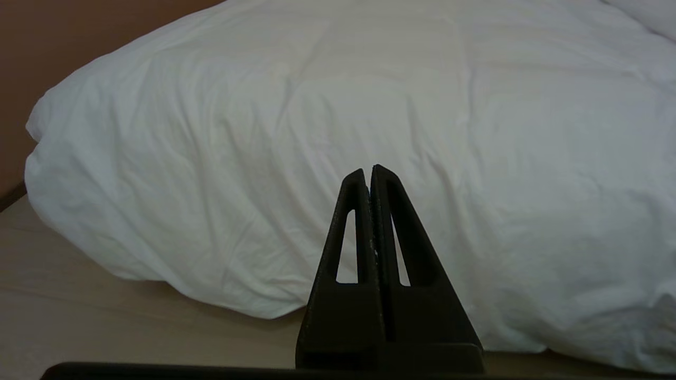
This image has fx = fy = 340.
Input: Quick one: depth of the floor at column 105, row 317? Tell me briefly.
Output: Estimated at 89.4 cm.
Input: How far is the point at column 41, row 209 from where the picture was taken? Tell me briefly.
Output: The depth is 64.7 cm.
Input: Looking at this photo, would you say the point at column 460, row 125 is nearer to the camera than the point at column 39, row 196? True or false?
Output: true
